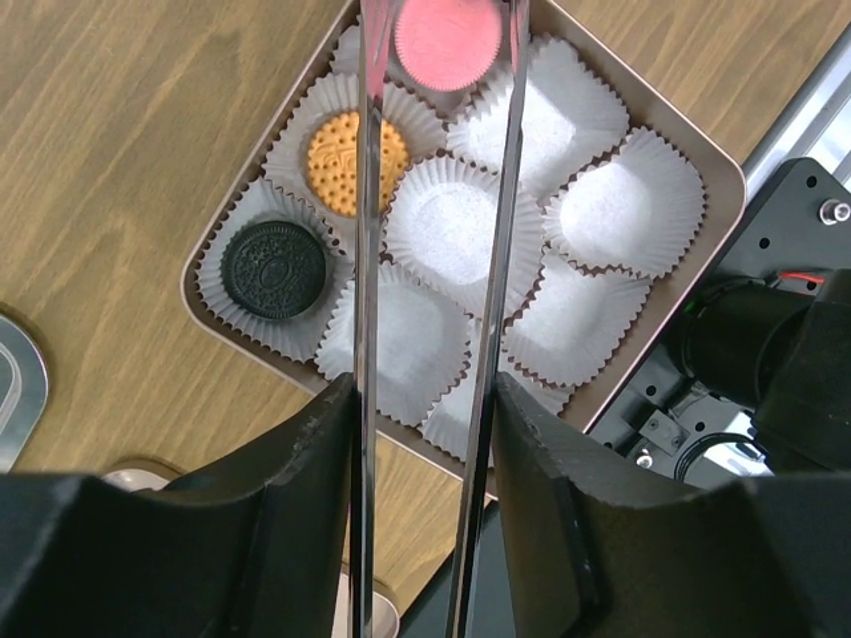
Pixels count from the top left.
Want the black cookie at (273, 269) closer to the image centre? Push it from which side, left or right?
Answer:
left
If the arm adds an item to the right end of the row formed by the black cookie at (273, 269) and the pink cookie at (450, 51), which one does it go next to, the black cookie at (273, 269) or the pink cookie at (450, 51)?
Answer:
the pink cookie
